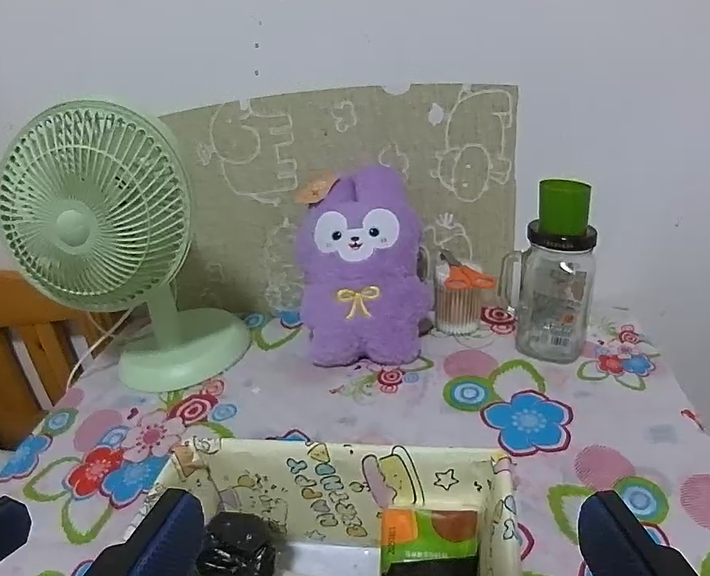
front-most of the spot at pixel [689, 345], the spot at pixel [395, 543]:
the spot at pixel [395, 543]
the spot at pixel [446, 268] depth value:
0.557 m
sensor-to-spot at pixel [670, 568] distance:
0.064 m
